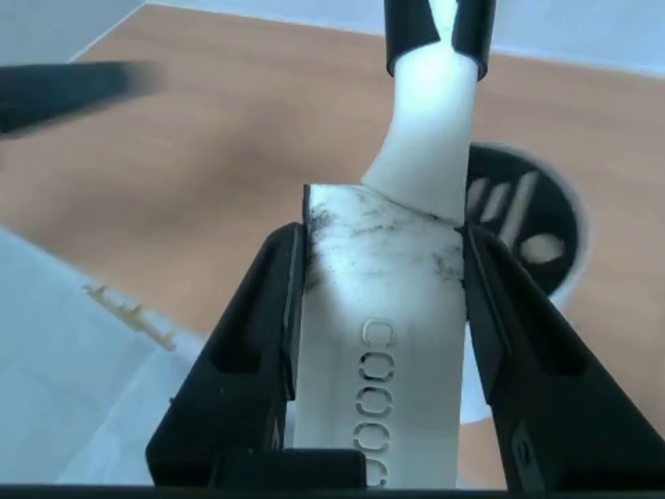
Looking at this photo, what's the depth of pixel 229,176 in inches? Format: JSON
Answer:
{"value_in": 27.2}
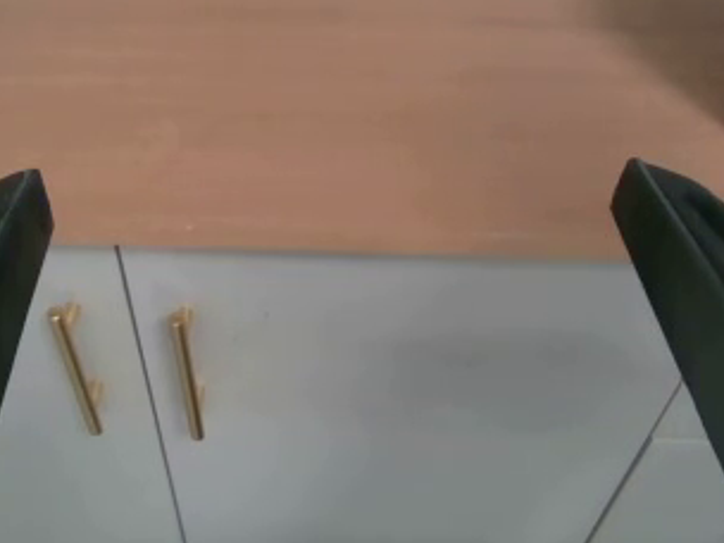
Looking at this photo, what's the depth of pixel 575,122 in inches? Format: JSON
Answer:
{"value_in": 21.4}
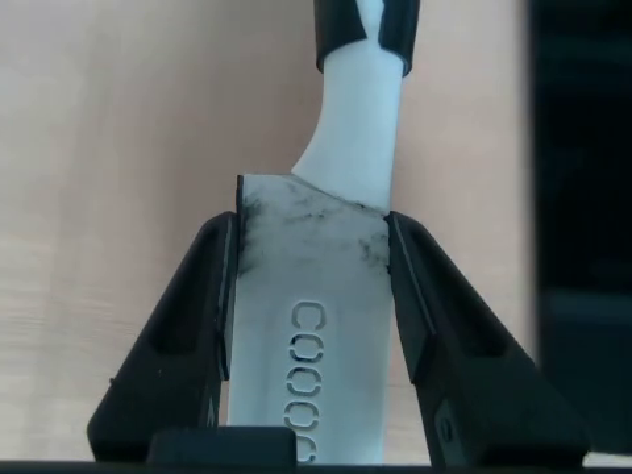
Looking at this photo, what's the depth of pixel 46,186 in inches? Format: JSON
Answer:
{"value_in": 7.4}
